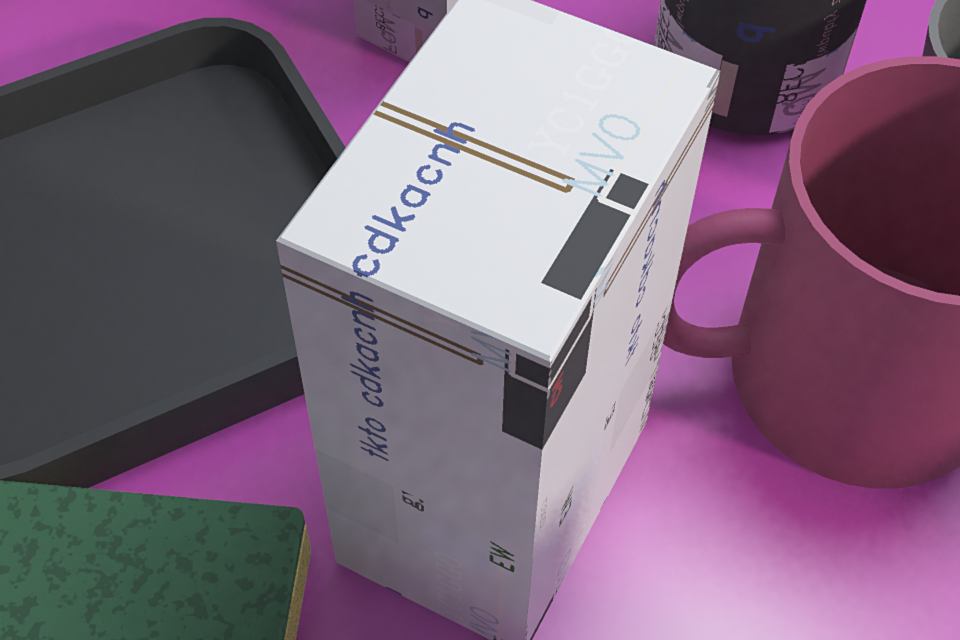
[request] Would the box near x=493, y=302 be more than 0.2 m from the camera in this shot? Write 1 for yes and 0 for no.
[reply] 1
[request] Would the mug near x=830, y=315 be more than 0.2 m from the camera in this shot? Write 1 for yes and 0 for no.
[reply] 1
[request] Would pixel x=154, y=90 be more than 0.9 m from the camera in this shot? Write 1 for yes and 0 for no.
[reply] 0
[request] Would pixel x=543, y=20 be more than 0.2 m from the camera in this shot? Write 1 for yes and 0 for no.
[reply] 1
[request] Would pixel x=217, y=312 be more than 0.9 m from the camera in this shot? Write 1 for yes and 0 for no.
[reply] 0
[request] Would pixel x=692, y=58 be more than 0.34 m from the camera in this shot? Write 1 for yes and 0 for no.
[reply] 1
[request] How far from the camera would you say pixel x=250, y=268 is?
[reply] 0.499 m.
